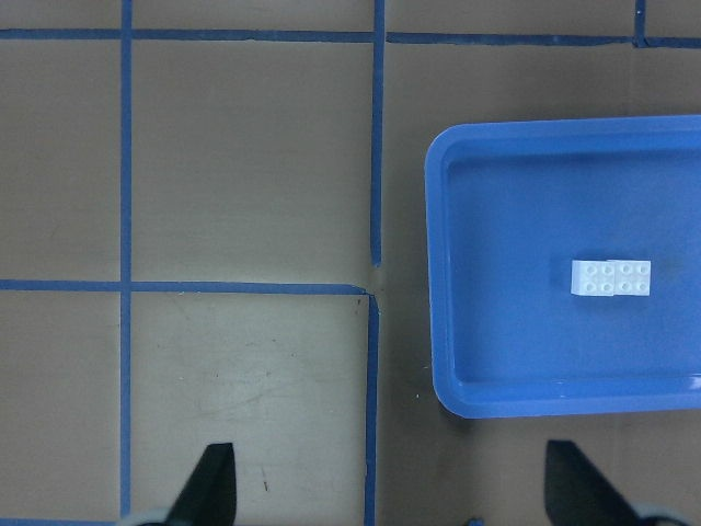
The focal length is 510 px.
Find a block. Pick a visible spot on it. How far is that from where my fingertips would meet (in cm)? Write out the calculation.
Where the fingertips would meet: at (392, 447), depth ≈ 16.0 cm
Block: at (593, 276), depth ≈ 46.7 cm
Ahead = object depth - fingertip depth = 46.7 - 16.0 = 30.7 cm
Right of the fingertips ≈ 20.8 cm
Down from the fingertips ≈ -4.7 cm
Total distance = √(ahead² + right² + down²) = √(30.7² + 20.8² + (-4.7)²) = 37.4 cm
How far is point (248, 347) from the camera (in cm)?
49.2
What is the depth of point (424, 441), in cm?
49.4
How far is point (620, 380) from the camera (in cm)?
49.0
